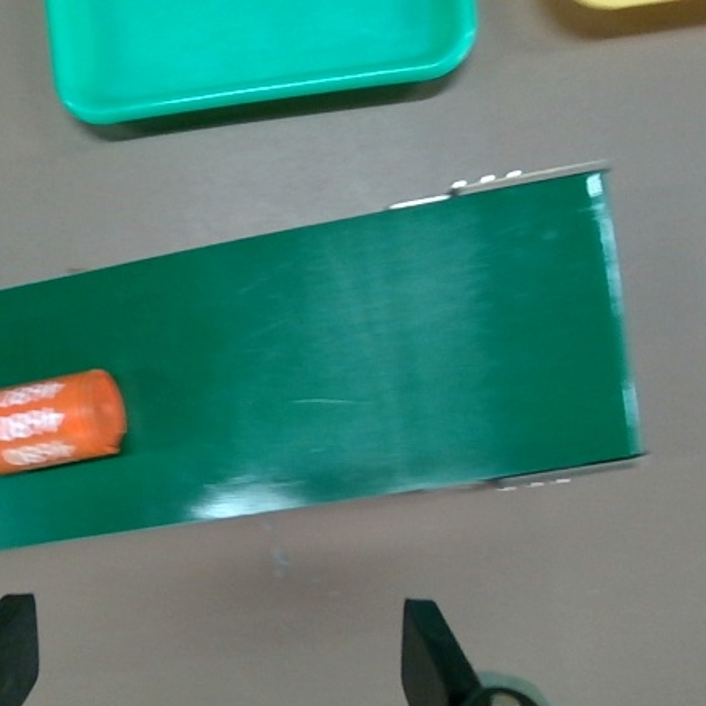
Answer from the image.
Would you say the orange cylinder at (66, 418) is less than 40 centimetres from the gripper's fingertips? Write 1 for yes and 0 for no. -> 1
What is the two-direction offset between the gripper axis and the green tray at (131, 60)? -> 7.3 centimetres left, 24.2 centimetres up
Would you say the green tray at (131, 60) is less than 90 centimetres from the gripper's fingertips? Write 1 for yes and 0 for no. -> 1
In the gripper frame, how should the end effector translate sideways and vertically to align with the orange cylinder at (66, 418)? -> 8.9 centimetres left, 2.6 centimetres up
